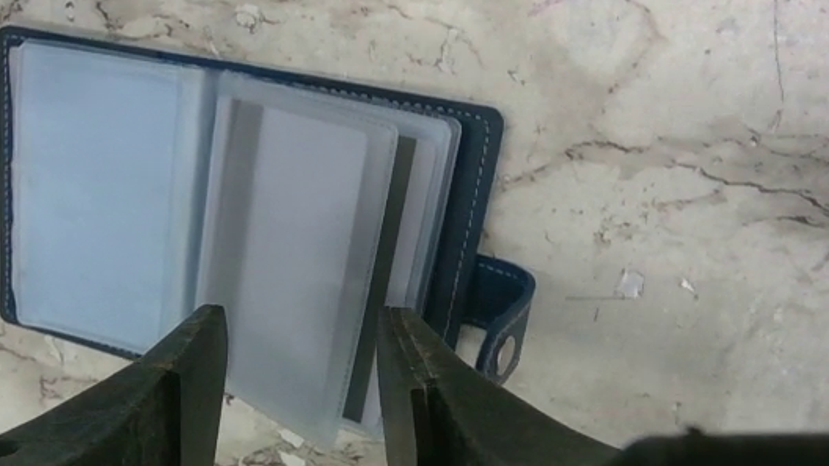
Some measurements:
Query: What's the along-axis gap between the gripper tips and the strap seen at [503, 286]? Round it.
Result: 3 cm
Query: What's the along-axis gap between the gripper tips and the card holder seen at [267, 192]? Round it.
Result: 5 cm
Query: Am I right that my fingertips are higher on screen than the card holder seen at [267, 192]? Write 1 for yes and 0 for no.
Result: 0
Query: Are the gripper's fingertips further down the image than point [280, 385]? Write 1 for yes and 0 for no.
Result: 0
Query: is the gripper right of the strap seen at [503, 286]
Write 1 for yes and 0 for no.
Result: 0
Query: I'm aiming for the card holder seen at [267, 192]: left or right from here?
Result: Left
